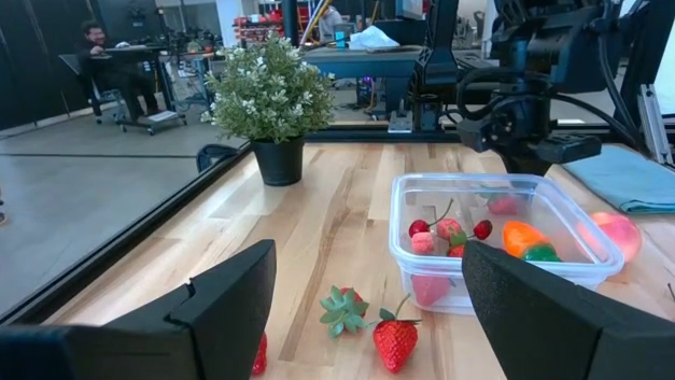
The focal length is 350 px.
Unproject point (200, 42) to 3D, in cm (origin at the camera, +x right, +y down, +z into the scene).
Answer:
(-157.3, -169.7, 401.2)

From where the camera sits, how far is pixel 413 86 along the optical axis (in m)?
0.677

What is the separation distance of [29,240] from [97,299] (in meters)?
2.211

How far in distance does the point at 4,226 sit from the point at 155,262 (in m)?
2.509

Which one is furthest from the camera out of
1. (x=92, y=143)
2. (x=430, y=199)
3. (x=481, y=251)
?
(x=92, y=143)

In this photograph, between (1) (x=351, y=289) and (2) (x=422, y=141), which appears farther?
(2) (x=422, y=141)

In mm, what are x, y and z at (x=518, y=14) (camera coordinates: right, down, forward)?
(193, -187, 369)

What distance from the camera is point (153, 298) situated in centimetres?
33.5

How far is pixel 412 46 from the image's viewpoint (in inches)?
48.99

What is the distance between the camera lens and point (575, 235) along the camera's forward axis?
30.7 centimetres

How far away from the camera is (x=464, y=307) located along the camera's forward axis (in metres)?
0.281

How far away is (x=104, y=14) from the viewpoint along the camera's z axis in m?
3.606

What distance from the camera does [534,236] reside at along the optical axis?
12.75 inches

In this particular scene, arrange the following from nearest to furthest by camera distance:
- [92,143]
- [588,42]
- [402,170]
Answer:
1. [588,42]
2. [402,170]
3. [92,143]

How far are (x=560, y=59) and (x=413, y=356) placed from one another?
0.952 ft

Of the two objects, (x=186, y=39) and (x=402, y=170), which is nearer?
(x=402, y=170)

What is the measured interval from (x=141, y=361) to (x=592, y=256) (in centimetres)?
32.5

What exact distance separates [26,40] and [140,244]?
444.9 cm

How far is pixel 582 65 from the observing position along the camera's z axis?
31.1 centimetres

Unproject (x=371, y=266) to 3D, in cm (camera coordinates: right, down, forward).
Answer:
(3.6, 8.0, 36.5)

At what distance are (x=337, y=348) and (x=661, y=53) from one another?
658mm

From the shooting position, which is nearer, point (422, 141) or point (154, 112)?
point (422, 141)

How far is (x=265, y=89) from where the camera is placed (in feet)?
1.531
